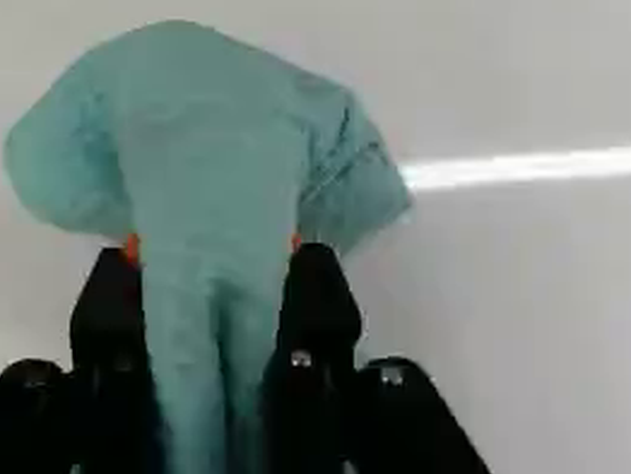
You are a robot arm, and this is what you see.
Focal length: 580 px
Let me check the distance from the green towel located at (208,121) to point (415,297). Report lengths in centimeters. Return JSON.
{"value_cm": 13.8}
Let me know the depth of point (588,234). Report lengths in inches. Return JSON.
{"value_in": 10.6}
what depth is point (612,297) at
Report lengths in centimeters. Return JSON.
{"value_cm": 26.0}
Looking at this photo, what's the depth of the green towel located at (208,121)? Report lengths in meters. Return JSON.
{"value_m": 0.141}
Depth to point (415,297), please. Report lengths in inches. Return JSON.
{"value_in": 9.9}
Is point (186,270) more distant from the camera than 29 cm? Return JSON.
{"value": false}
